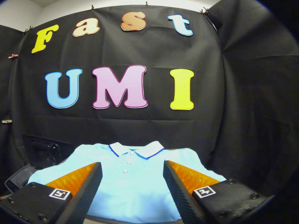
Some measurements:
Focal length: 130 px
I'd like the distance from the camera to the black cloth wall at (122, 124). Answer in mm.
777 mm
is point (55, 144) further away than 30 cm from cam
Yes
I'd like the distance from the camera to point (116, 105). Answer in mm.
762 mm
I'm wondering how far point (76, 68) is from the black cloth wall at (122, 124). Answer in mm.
530 mm
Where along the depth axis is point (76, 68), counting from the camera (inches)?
27.9 in
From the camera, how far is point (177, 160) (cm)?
29.1 cm
